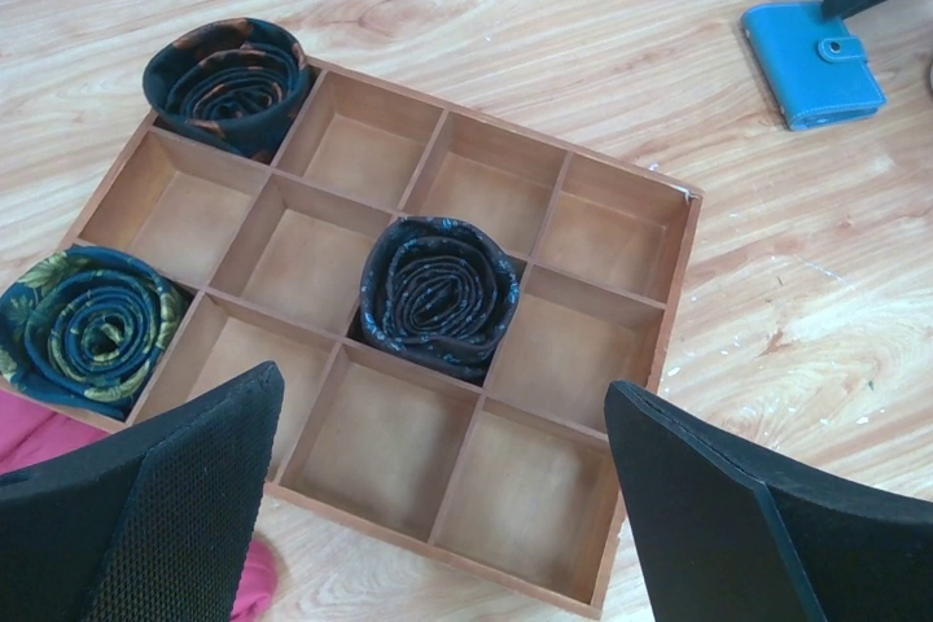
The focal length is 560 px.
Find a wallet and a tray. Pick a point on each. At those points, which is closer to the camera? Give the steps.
Wallet: at (811, 57), depth ~ 42.1 cm
Tray: at (460, 467), depth ~ 29.9 cm
Comparison: 29.9 < 42.1
Closer to the camera: tray
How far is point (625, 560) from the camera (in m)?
0.329
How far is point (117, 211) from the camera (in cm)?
34.4
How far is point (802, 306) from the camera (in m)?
0.381
